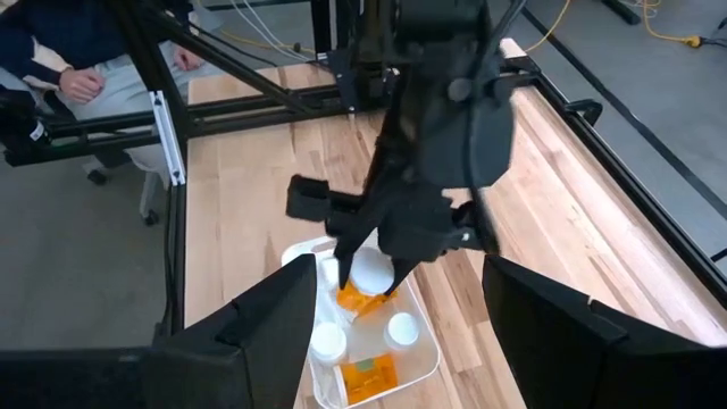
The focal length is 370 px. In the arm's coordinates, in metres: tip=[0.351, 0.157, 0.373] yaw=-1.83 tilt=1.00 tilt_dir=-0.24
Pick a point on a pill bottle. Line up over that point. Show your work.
Pill bottle: at (369, 374)
Spot straight below the gripper: below the picture
Gap right in the picture ≈ -0.021 m
Gap up in the picture ≈ 0.048 m
Picture right, in the arm's axes = (cos(yaw), sin(yaw)) = (cos(-1.83), sin(-1.83)) = (-0.256, -0.967)
Picture up, in the arm's axes = (-sin(yaw), cos(yaw)) = (0.967, -0.256)
Move = gap right × picture right + gap up × picture up = -0.021 × (-0.256, -0.967) + 0.048 × (0.967, -0.256) = (0.052, 0.008) m
Target = tip + move = (0.351, 0.157) + (0.052, 0.008) = (0.403, 0.165) m
Length of the move = √(0.052² + 0.008²) = 0.053 m
Lined up to begin with (within 0.02 m)? 0.053 ≥ 0.02, so no
